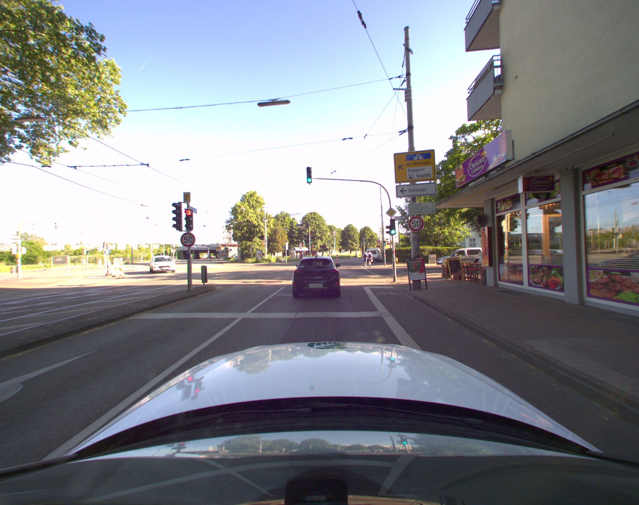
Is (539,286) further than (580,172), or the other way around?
(539,286)

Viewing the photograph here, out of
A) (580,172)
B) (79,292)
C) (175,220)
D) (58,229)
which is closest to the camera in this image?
(580,172)

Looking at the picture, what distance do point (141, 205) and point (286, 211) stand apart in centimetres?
4477

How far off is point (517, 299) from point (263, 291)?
8.47 metres

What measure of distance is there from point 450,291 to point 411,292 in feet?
4.24

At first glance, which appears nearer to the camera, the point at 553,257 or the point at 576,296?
the point at 576,296

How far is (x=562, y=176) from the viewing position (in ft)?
18.9

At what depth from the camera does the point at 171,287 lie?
11.7 meters

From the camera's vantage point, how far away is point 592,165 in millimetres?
5181

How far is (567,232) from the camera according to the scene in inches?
225

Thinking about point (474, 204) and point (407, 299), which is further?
point (474, 204)

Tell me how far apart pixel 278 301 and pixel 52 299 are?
887 centimetres

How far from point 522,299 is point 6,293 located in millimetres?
21570

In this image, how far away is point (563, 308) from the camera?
519 centimetres

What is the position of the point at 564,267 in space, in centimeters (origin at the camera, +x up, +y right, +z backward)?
(-40, 583, -579)

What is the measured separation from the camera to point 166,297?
8145 mm

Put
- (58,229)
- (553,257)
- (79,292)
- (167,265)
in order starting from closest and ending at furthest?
(553,257) < (79,292) < (167,265) < (58,229)

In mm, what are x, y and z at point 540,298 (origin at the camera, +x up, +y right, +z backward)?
(-1221, 5617, -6205)

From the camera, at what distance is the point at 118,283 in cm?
1435

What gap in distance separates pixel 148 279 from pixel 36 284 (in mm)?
6533

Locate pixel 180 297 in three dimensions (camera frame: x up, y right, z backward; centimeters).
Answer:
(-156, -484, -807)

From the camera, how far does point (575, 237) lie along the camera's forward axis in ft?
18.2

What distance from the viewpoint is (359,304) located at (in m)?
7.03
